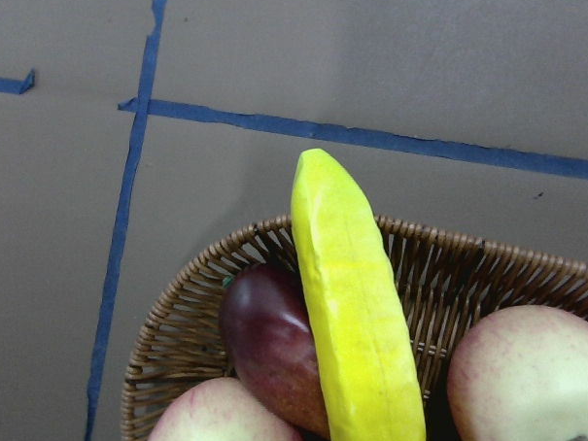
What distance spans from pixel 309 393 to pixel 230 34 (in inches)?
8.36

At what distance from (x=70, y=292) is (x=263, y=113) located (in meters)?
0.178

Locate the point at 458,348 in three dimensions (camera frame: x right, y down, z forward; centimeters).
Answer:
(7.7, 6.0, 21.1)

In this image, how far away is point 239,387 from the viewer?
0.750 feet

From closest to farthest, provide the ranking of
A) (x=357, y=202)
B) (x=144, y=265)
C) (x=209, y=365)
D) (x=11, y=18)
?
1. (x=357, y=202)
2. (x=209, y=365)
3. (x=144, y=265)
4. (x=11, y=18)

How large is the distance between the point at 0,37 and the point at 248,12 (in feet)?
0.597

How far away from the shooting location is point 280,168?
272mm

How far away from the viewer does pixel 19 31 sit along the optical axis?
1.022 ft

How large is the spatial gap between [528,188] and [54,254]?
0.299 m

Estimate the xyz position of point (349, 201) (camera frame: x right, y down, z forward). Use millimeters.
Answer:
(23, -8, 187)

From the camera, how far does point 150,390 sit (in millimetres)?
252

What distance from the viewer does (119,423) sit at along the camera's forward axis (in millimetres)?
298

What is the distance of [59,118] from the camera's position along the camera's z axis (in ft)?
1.001

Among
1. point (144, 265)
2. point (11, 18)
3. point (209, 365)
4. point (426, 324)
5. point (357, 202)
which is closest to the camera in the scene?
point (357, 202)

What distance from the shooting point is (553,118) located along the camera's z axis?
0.239m

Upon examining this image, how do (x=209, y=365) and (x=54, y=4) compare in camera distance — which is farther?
(x=54, y=4)

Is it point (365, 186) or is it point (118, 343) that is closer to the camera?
point (365, 186)

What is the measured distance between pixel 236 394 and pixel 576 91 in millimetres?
236

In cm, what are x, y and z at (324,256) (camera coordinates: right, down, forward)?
(1.2, 1.5, 17.9)

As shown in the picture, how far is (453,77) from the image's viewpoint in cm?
25.0

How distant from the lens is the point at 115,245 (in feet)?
0.974

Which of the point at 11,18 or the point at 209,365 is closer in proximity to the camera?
the point at 209,365

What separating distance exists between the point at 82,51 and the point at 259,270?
0.200 meters
